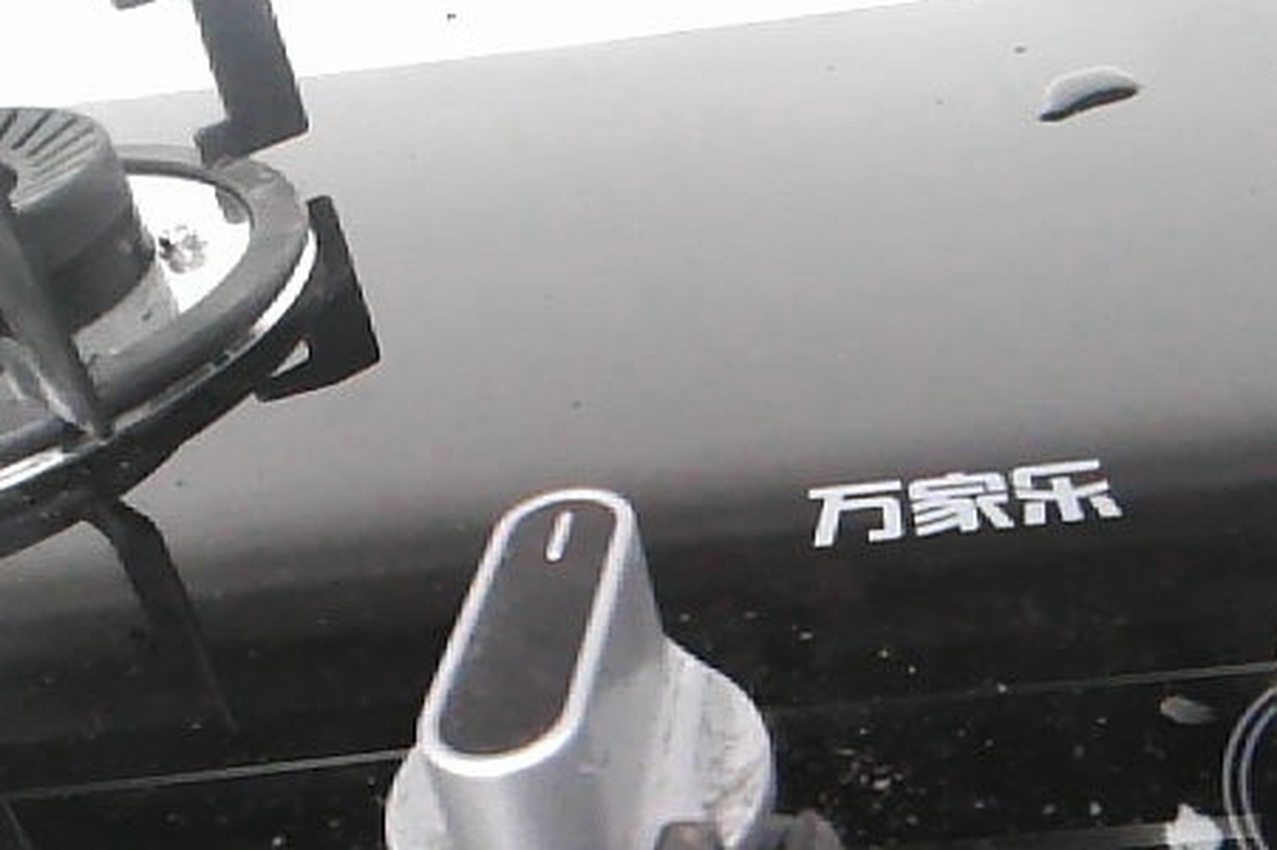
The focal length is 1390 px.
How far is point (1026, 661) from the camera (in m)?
0.193
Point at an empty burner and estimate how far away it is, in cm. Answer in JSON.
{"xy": [12, 273], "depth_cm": 24.9}
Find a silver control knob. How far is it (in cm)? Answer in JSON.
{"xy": [564, 723], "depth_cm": 13.0}
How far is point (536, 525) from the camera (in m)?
0.156
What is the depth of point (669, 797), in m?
0.150
